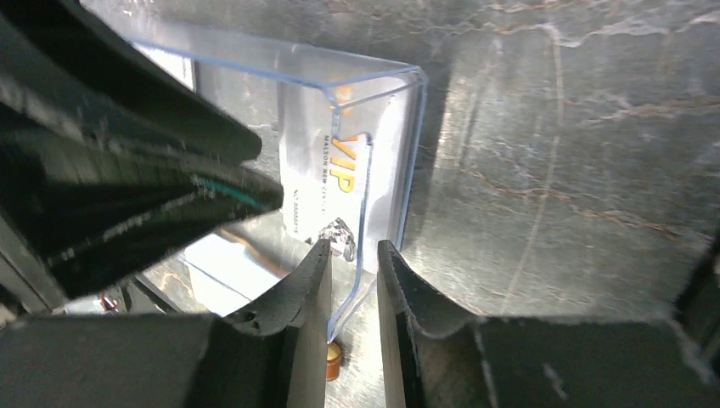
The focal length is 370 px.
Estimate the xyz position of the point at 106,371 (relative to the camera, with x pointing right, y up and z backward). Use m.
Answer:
(-0.021, -0.014, -0.031)

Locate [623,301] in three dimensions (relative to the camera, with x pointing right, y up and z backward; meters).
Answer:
(0.093, -0.033, -0.127)

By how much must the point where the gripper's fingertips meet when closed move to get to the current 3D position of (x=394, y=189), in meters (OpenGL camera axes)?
(0.017, 0.024, -0.015)

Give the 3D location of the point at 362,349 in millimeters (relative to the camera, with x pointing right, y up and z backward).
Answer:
(3, -89, -226)

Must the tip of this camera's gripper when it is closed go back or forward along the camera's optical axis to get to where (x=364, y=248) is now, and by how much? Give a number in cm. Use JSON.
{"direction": "forward", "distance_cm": 3.3}

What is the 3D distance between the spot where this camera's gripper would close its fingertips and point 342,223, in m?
0.032

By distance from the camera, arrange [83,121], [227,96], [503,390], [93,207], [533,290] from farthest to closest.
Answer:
[227,96] → [533,290] → [93,207] → [83,121] → [503,390]

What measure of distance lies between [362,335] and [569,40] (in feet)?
0.594

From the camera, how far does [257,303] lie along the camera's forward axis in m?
0.084

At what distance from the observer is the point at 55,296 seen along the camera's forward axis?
108 mm

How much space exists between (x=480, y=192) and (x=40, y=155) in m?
0.139

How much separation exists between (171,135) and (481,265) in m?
0.127

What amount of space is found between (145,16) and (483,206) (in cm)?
24.1

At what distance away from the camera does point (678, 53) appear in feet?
0.317

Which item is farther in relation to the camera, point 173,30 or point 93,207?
point 173,30

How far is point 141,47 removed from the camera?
248mm

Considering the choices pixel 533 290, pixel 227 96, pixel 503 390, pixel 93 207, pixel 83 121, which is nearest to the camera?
pixel 503 390

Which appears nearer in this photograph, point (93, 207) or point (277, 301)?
point (277, 301)

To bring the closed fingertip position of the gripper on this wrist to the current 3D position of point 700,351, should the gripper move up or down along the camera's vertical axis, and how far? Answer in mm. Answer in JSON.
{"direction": "down", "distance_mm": 17}

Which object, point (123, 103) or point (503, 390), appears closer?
point (503, 390)

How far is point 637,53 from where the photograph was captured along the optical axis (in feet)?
0.333

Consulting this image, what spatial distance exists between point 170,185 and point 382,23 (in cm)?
9.8

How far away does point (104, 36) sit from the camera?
114mm

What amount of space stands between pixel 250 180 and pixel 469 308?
0.366ft

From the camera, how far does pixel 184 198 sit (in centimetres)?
12.3

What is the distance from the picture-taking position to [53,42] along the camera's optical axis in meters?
0.107

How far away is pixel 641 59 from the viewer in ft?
0.333
